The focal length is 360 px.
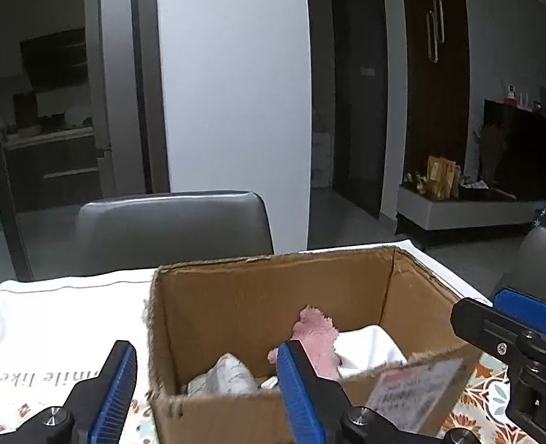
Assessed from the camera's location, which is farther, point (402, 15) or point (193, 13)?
point (402, 15)

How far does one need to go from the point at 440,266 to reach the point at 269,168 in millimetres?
930

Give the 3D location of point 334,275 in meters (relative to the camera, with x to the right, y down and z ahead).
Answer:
(0.058, 0.048, 0.327)

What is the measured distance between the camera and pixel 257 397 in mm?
167

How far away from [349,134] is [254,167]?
2.172m

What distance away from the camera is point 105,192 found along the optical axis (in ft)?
4.984

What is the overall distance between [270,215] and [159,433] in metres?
1.355

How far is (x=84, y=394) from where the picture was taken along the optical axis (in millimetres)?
77

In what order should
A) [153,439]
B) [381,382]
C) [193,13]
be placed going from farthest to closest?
[193,13], [153,439], [381,382]

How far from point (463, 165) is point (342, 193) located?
1289 mm

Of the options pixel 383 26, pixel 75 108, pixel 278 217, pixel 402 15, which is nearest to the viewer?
pixel 278 217

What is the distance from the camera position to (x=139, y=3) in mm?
1084

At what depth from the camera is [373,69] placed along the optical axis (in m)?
2.744

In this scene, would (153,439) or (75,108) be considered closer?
(153,439)

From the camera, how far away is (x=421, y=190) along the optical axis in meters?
2.350

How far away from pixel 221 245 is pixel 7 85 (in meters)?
3.419

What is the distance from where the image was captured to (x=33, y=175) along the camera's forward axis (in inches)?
107.84

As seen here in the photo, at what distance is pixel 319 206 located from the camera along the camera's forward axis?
3.223 metres

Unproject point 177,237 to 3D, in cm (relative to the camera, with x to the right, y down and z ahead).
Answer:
(-17.0, 2.8, 62.3)

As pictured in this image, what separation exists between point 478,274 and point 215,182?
183.2 centimetres

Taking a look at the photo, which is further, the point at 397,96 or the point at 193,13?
the point at 397,96

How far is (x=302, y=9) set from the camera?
4.119 ft

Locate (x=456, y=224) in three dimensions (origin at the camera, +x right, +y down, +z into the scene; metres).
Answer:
(1.316, -0.016, 2.306)
